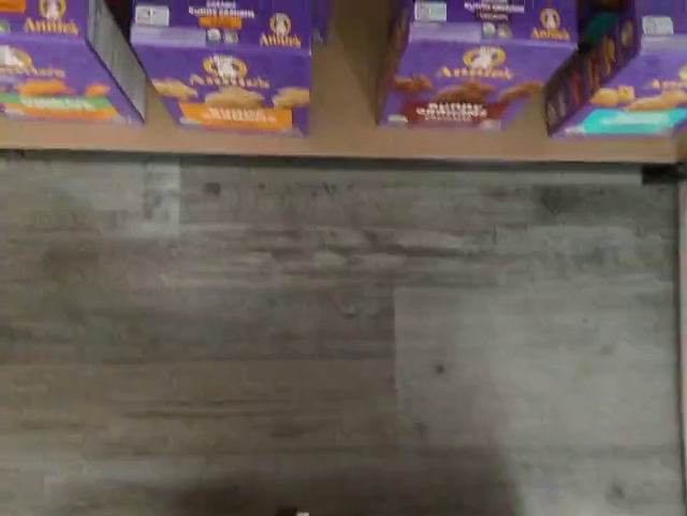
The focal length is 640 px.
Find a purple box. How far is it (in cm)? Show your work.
Pixel: (228, 63)
Endpoints: (144, 67), (310, 67)
Apparent span = 310 - 144 = 166 px
Real span ~ 13.6 cm
Distance = focal length * real span / apparent span = 640 * 13.6 / 166 = 52.4 cm
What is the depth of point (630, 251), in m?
0.784
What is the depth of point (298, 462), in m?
0.720
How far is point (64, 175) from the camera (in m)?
0.736
